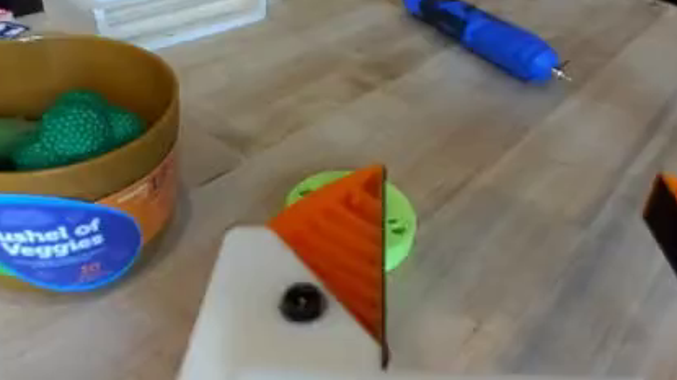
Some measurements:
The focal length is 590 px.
(1) How far from the camera would you say the spot at <452, 173> is? Give it in centimetres. Tell me briefly.
Solution: Around 47.0 cm.
(2) Distance of the spot at <519, 198> from the lens? Give it in centimetres. Tell me briefly.
Solution: Looks like 45.4 cm.
(3) The spot at <555, 93> or the spot at <524, 260>: which one is nearer the camera? Tell me briefly.
Solution: The closer one is the spot at <524, 260>.
(4) Give the depth of the spot at <452, 276> relative to the camera. Give it in centimetres. Tell me briefly.
Solution: Roughly 38.4 cm.
(5) What depth would a depth sensor at the camera report for the spot at <513, 227>? Give it in centimetres. Tell me briefly.
Solution: Looks like 42.7 cm.
(6) Quick check: how far is the spot at <513, 227> from the spot at <519, 198>? Give it in centimetres. Tell me briefly.
Solution: approx 3.7 cm
(7) From where this photo was taken, how far away is the spot at <592, 178>? Give it in centimetres. Tell me briefly.
Solution: Roughly 48.3 cm.
